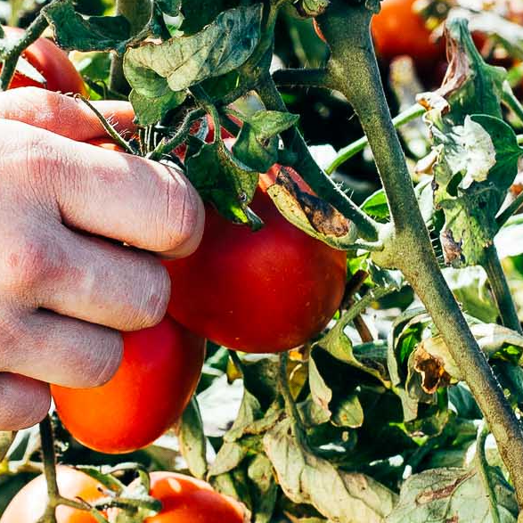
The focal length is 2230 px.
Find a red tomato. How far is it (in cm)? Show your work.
Pixel: (257, 281)
Edges: (174, 287), (344, 279)
Apparent span = √((344 - 174)² + (287 - 279)²) = 170 px
Real span ≈ 5.5 cm
Depth = focal length × real span / apparent span = 2230 × 5.5 / 170 = 72.1 cm
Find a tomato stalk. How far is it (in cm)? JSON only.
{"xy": [480, 384], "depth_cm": 69.6}
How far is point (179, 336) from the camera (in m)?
0.735
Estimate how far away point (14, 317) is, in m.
0.679
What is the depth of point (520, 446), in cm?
70.6
